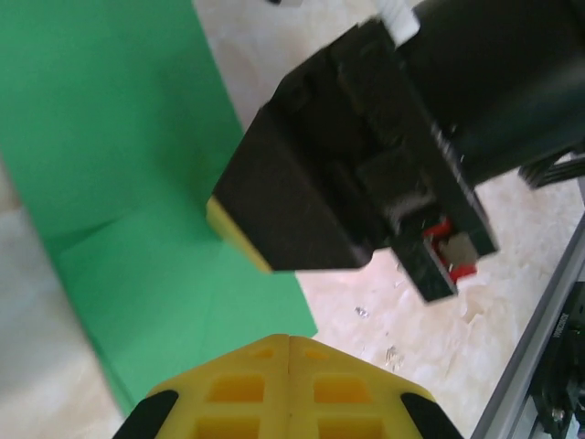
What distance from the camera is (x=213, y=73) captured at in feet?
0.552

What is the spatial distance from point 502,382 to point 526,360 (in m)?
0.055

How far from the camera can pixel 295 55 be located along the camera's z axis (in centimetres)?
20.2

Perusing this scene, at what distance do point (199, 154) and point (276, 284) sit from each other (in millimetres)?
71

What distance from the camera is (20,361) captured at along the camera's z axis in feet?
0.373

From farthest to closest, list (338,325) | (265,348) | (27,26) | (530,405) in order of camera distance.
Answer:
(530,405)
(338,325)
(27,26)
(265,348)

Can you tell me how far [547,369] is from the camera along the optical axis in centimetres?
34.3

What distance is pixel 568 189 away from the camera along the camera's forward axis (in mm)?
473

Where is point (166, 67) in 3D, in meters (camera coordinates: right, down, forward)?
(-0.052, -0.067, 0.155)

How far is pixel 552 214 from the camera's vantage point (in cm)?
42.5

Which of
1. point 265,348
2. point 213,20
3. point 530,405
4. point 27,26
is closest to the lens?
point 265,348

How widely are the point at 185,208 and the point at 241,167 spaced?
53 mm

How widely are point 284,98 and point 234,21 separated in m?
0.110

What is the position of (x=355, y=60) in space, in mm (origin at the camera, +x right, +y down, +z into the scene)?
(15, -35, 78)

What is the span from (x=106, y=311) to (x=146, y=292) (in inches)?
0.61

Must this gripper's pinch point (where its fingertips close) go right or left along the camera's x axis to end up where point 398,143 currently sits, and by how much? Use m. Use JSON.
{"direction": "right", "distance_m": 0.025}

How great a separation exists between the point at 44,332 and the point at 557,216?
1.711 ft

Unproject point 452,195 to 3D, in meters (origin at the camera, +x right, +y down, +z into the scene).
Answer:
(0.039, -0.006, 0.084)

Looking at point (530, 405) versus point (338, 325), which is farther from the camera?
point (530, 405)

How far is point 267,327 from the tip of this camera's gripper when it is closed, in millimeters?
79

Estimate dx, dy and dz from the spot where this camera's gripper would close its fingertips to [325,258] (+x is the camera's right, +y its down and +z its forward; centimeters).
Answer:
(1.1, -2.3, 1.5)

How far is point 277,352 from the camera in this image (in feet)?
0.262

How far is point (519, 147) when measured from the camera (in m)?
0.083

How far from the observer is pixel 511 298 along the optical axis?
332mm

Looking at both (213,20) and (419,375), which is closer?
(213,20)

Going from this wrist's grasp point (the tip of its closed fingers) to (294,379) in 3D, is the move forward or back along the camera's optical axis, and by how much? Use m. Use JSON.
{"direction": "back", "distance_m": 0.026}

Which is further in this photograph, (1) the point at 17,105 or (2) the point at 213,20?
(2) the point at 213,20
